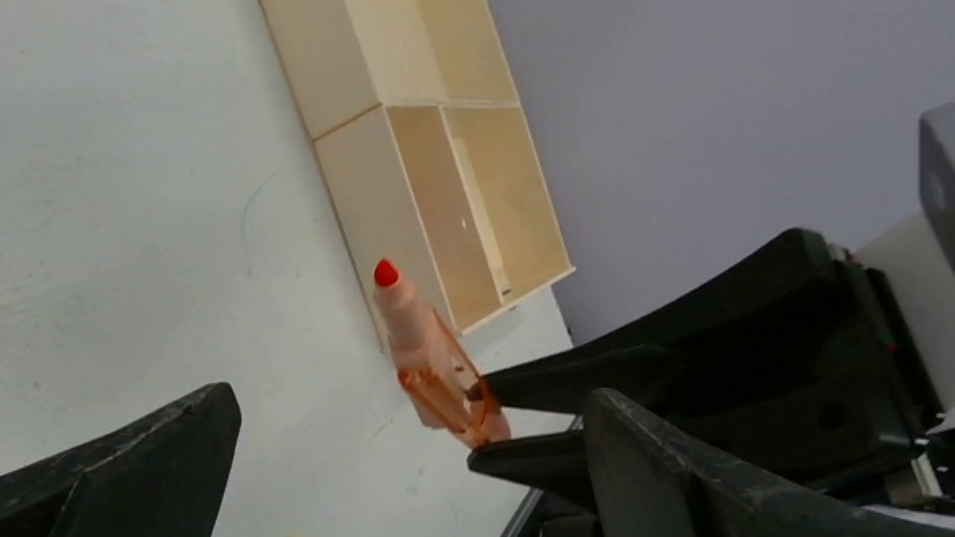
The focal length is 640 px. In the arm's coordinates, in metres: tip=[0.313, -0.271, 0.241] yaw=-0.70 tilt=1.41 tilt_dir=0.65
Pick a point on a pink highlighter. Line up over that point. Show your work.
Pink highlighter: at (436, 372)
Going straight down, the gripper lands at: (13, 490)
Gap right in the picture ≈ 0.023 m
Gap up in the picture ≈ 0.016 m
Picture right, in the arm's axes = (cos(yaw), sin(yaw)) = (cos(-0.70), sin(-0.70)) = (0.765, -0.644)
Picture up, in the arm's axes = (-sin(yaw), cos(yaw)) = (0.644, 0.765)
Move = gap right × picture right + gap up × picture up = 0.023 × (0.765, -0.644) + 0.016 × (0.644, 0.765) = (0.028, -0.003) m
Goal = tip + move = (0.313, -0.271) + (0.028, -0.003) = (0.341, -0.274) m
Length of the move = √(0.028² + (-0.003)²) = 0.028 m
Lined up before the move (within 0.02 m)? 0.028 ≥ 0.02, so no
